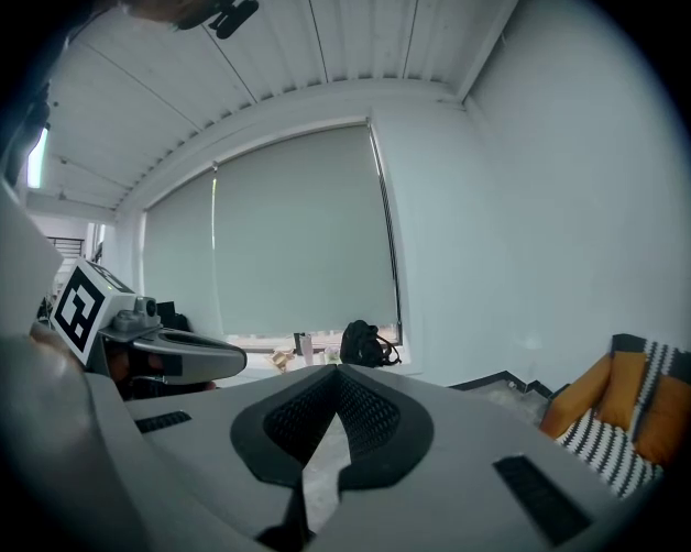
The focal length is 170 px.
camera depth of point 296,229 = 4.5 feet.
point 414,345 depth (from camera) = 3.6 feet.
depth of point 443,313 = 3.6 feet.
